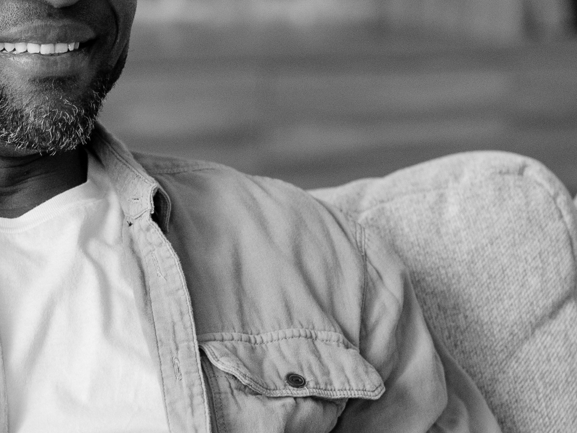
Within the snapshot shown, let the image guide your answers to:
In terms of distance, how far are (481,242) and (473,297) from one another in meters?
0.05

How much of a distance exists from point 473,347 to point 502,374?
0.03m

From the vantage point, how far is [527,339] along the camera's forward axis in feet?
6.07

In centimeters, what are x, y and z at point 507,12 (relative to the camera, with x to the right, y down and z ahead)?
(41, -38, 397)

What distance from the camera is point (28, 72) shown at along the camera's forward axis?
1567mm

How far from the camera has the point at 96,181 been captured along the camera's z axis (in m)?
1.67

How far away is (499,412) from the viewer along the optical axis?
183cm

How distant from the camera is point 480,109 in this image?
398cm

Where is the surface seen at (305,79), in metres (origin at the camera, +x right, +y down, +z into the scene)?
(0.03, -0.25, 3.80)

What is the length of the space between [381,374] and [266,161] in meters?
2.14

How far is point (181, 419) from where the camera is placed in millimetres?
1542

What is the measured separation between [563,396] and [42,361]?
20.4 inches

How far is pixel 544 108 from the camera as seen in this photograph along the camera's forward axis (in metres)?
4.03

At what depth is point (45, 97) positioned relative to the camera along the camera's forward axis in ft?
5.16

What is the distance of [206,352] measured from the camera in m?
1.59

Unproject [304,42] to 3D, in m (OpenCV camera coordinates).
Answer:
(0.03, -0.32, 3.88)
